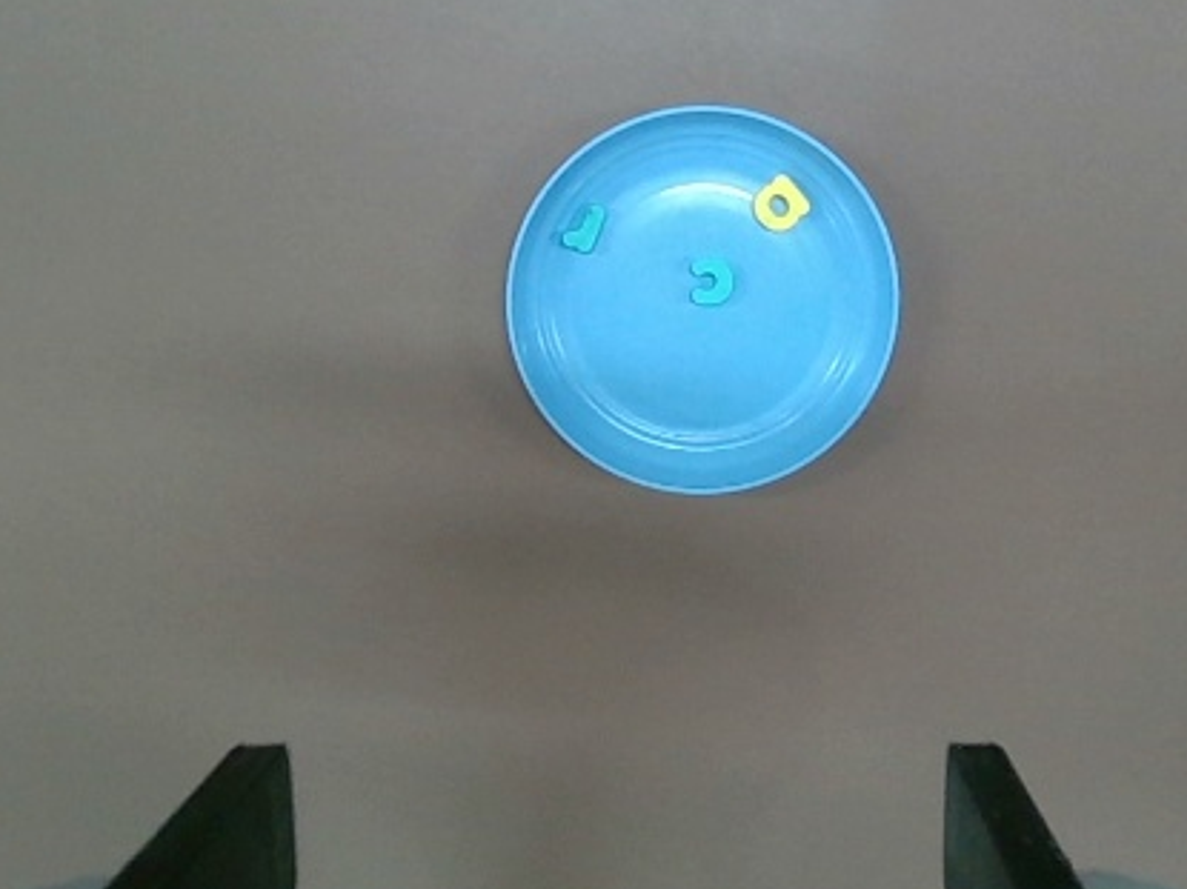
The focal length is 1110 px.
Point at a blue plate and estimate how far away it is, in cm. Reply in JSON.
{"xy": [705, 278], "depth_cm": 57.5}
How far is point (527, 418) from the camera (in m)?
0.590
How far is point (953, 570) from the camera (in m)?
0.617
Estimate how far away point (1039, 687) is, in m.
0.634
